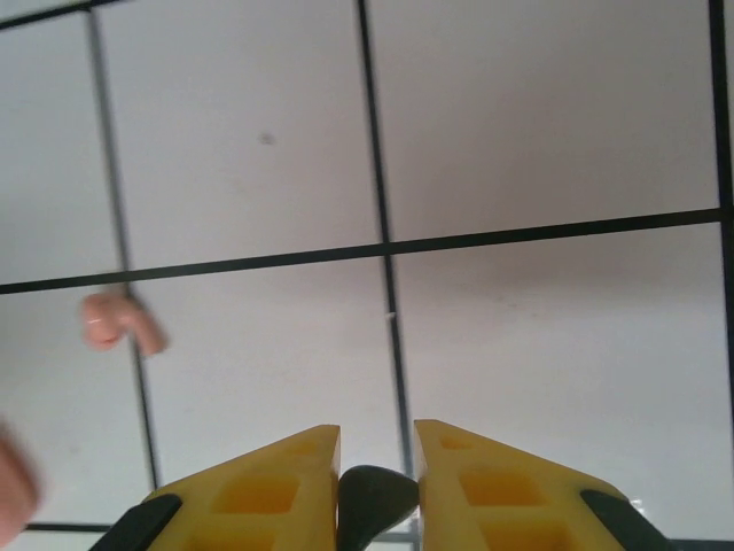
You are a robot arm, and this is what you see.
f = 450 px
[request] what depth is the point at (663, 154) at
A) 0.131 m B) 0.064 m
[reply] A) 0.131 m
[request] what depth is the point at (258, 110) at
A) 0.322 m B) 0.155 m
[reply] B) 0.155 m
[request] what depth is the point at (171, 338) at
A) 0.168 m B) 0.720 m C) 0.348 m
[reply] A) 0.168 m
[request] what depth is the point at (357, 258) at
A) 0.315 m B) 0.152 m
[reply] B) 0.152 m
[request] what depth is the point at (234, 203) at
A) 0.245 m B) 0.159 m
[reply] B) 0.159 m
